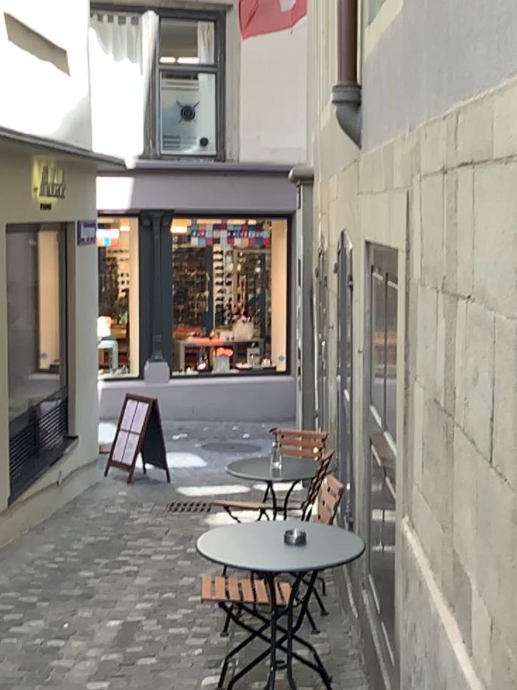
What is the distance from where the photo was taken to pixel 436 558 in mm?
2971

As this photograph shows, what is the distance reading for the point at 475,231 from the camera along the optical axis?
2.44 meters

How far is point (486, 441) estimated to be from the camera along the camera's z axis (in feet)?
7.62

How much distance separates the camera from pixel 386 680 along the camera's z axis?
14.3ft

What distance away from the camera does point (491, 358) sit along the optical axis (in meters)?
2.27

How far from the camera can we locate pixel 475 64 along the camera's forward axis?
2.44 m
